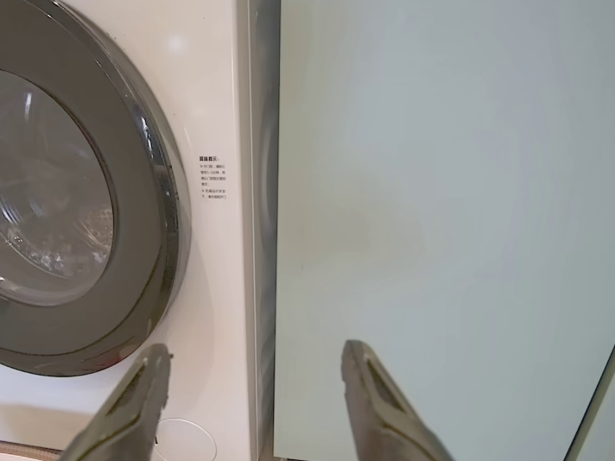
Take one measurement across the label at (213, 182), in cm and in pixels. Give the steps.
Real size ≈ 4.8 cm
Edges: (213, 155), (213, 199)
Apparent size = 199 - 155 = 44 px
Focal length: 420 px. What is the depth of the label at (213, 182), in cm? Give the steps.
Distance from the camera = focal length * real size / apparent size = 420 * 4.8 / 44 = 45.8 cm
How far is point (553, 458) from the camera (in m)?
0.569
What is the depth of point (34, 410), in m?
0.711
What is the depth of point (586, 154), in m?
0.407
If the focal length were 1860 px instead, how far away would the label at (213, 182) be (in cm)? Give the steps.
Distance from the camera = focal length * real size / apparent size = 1860 * 4.8 / 44 = 202.9 cm
